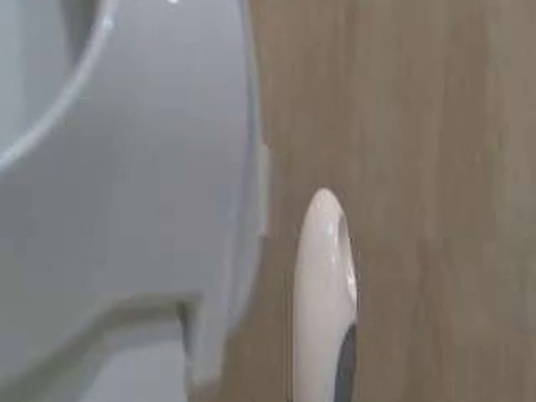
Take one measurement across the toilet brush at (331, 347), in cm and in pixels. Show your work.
Actual size ≈ 2.1 cm
Opposite edges: (293, 346), (355, 348)
Size in pixels = sqrt((355 - 293)^2 + (348 - 346)^2) = 62 px
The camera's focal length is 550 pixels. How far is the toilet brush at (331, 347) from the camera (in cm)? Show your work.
Depth = focal length * actual size / size in pixels = 550 * 2.1 / 62 = 18.6 cm
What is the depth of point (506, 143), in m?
0.500
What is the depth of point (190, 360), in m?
0.276
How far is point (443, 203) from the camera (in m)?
0.536
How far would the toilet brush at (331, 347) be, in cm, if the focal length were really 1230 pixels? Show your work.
Depth = focal length * actual size / size in pixels = 1230 * 2.1 / 62 = 41.7 cm
